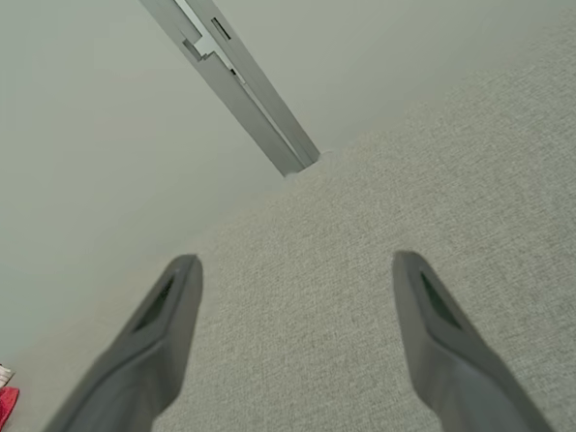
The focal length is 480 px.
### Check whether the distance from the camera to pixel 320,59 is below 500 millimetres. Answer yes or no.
no

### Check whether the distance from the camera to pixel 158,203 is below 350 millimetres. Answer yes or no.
no

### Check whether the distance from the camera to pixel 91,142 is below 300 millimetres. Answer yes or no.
no

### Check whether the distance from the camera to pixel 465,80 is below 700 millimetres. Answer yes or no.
yes

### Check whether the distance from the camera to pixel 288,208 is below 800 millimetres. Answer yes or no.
yes

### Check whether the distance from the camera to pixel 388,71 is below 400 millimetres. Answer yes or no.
no

